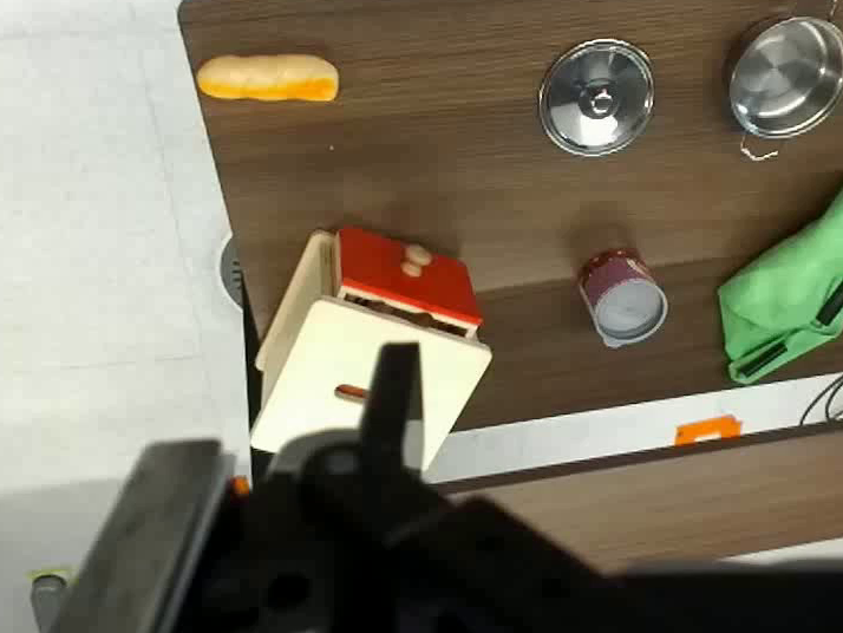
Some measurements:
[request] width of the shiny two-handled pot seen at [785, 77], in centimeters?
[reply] 10.6 centimeters
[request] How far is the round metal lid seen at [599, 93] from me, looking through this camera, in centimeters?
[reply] Maybe 70.3 centimeters.
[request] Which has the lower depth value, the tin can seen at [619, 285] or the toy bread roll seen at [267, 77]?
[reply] That would be the toy bread roll.
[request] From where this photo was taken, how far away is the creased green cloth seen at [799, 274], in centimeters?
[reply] I'd estimate 81.0 centimeters.
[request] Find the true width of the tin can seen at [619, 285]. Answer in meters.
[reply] roughly 0.066 meters
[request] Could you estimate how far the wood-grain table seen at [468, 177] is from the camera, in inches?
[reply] Roughly 28.8 inches from the viewpoint.
